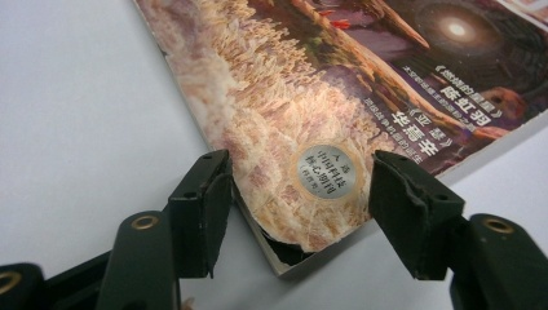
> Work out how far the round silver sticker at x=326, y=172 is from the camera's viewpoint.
0.099 metres, roughly.
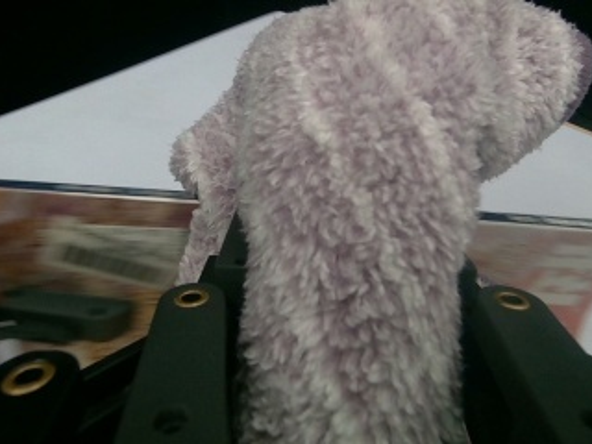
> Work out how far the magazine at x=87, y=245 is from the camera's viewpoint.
0.126 metres, roughly.
